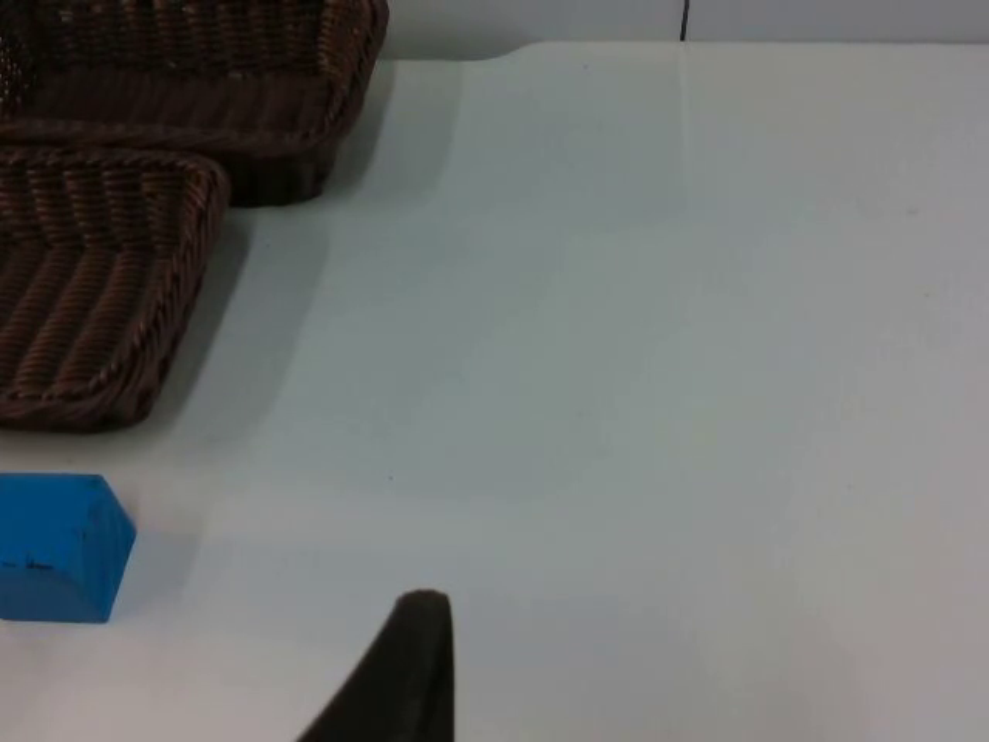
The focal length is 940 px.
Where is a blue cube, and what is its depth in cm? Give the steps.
Pixel: (67, 532)
Opposite edges: (67, 475), (67, 622)
Size in the image = 622 - 475 = 147 px
Real size ~ 6.6 cm
Distance = focal length * real size / size in the image = 940 * 6.6 / 147 = 42.2 cm
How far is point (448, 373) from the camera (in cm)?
52.0
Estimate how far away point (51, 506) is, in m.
0.415
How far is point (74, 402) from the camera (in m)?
0.438
